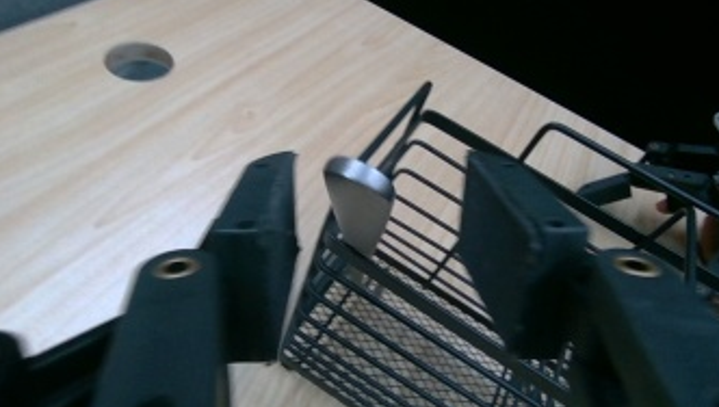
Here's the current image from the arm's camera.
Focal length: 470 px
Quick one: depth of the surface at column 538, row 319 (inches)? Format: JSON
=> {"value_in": 3.3}
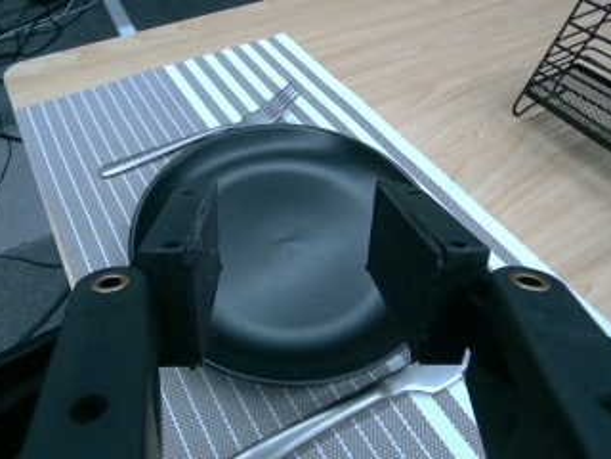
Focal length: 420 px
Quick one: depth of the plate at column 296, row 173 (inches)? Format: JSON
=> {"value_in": 13.3}
